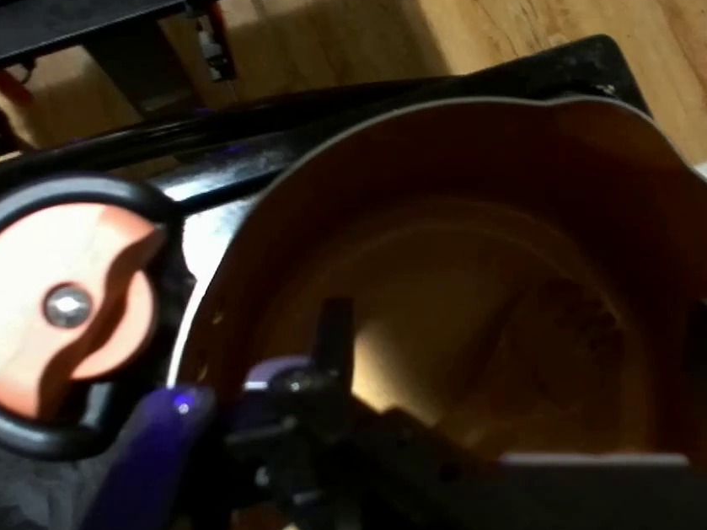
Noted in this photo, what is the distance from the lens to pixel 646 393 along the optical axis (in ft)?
0.907

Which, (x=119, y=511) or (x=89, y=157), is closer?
(x=119, y=511)

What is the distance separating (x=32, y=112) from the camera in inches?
49.99

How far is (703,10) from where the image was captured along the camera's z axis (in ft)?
4.700

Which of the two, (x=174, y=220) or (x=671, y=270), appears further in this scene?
(x=671, y=270)

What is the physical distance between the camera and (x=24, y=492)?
31.9 cm

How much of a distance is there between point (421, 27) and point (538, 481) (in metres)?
1.383

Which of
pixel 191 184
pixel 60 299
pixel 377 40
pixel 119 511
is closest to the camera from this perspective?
pixel 119 511

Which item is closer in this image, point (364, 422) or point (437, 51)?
point (364, 422)

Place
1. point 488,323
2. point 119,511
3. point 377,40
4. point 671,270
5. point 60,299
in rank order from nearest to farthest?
1. point 119,511
2. point 60,299
3. point 671,270
4. point 488,323
5. point 377,40

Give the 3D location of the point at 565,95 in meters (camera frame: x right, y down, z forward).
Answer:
(0.129, -0.103, 0.365)

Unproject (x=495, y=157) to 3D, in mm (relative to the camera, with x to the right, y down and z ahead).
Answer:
(59, -45, 254)

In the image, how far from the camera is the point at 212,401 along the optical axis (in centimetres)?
11.2

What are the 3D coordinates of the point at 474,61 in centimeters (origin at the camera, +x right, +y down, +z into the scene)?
(27.0, -45.5, 135.0)

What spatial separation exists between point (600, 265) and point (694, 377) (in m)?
0.135

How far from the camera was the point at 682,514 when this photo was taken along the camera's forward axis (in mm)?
83

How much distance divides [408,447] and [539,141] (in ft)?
0.589

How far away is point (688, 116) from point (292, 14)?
932mm

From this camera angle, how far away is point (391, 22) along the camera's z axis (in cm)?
134.3

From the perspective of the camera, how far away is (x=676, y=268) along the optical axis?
247 millimetres

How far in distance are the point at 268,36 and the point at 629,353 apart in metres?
1.193

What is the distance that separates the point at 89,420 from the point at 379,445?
12.5cm

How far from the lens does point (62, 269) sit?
17.5 centimetres
